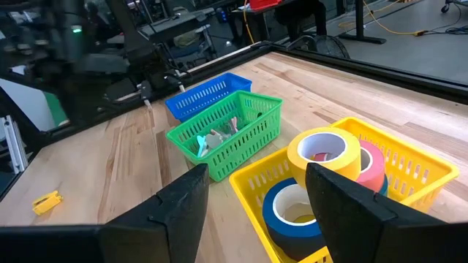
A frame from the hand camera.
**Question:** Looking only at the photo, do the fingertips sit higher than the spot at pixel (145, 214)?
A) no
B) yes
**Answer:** B) yes

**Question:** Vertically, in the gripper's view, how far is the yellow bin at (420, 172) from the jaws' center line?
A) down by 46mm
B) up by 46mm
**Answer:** A) down by 46mm

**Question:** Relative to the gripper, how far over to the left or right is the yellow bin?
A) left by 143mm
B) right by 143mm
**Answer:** B) right by 143mm

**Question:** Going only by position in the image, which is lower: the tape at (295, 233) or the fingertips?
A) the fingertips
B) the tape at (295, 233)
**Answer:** B) the tape at (295, 233)

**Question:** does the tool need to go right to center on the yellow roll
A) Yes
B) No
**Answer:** A) Yes

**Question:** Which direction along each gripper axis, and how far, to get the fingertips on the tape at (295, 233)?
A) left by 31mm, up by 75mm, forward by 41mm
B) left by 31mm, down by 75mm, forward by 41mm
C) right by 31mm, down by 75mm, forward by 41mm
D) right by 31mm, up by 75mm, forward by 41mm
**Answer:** C) right by 31mm, down by 75mm, forward by 41mm

